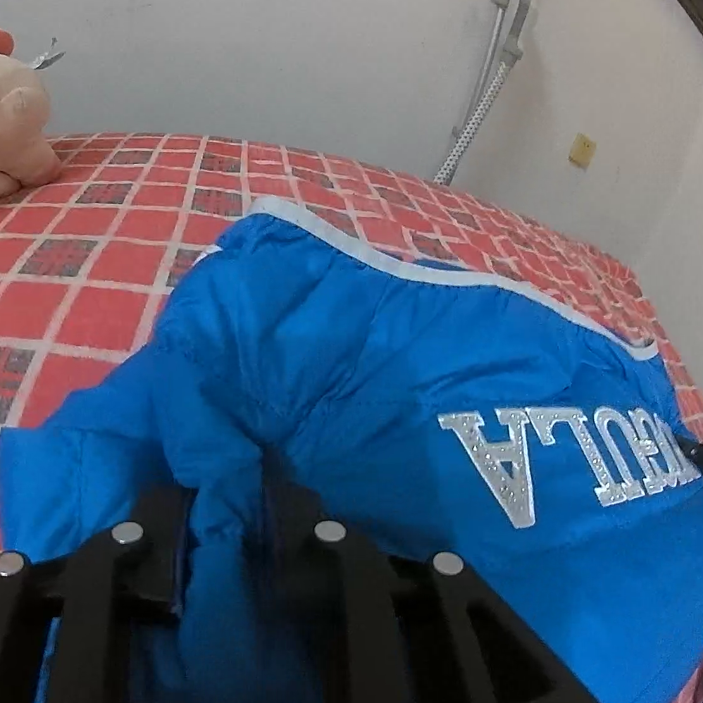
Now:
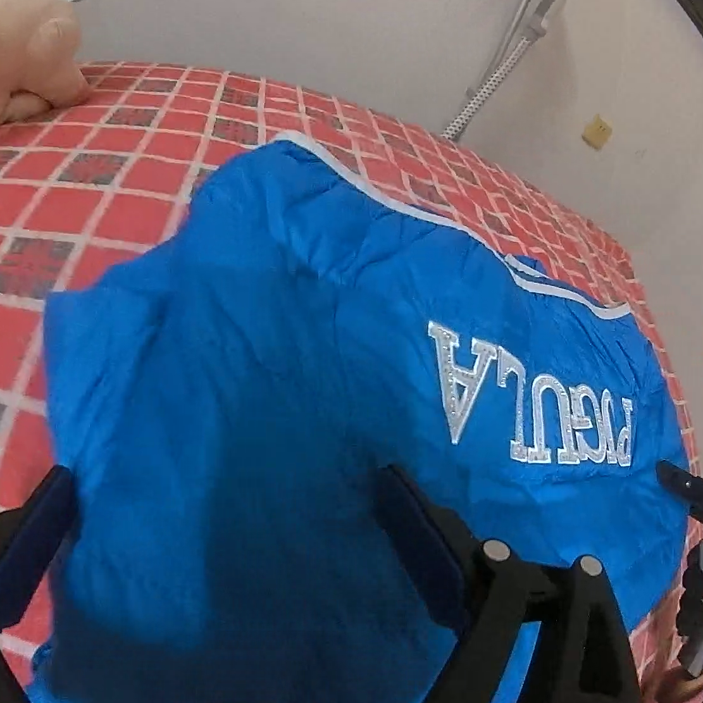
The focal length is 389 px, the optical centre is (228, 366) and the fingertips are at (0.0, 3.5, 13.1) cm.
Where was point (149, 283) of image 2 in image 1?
[115, 420]
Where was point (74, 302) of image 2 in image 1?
[23, 446]
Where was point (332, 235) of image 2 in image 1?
[325, 355]
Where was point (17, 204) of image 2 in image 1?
out of view
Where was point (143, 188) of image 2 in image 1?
[113, 278]
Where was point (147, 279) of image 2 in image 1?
[112, 415]
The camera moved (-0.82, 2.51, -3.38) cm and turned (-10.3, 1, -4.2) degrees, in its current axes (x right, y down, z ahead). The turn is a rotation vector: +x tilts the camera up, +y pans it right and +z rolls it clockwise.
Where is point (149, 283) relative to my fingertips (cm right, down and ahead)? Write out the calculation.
In image 1: (115, 420)
Lens distortion: too large to triangulate
Depth ≈ 15.0 cm
Right of the camera = (x - centre x) × depth / focal length = (149 - 228) × 15.0 / 389 = -3.0 cm
Down from the camera = (y - centre y) × depth / focal length = (283 - 366) × 15.0 / 389 = -3.2 cm
From the fingertips = (right, down, depth) - fingertips = (-3.0, -3.2, 15.0) - (0.0, 3.5, 13.1) = (-3.0, -6.7, 1.9) cm
Would closing now pinch that exact spot? no
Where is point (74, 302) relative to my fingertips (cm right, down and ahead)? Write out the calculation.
In image 1: (23, 446)
Lens distortion: too large to triangulate
Depth ≈ 14.2 cm
Right of the camera ≈ -6.0 cm
Down from the camera ≈ -2.5 cm
From the fingertips = (right, down, depth) - fingertips = (-6.0, -2.5, 14.2) - (0.0, 3.5, 13.1) = (-6.0, -6.0, 1.1) cm
Would closing now pinch that exact spot? no
